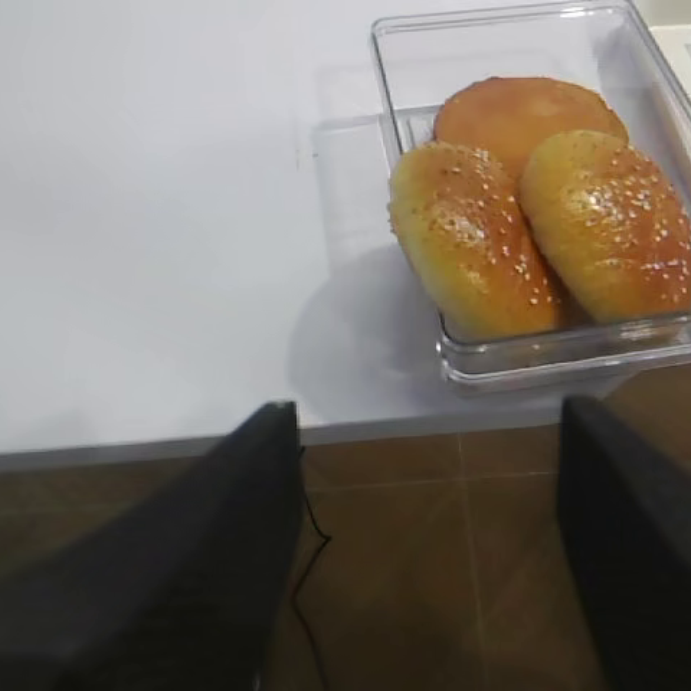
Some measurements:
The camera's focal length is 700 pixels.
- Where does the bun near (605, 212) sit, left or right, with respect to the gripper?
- right
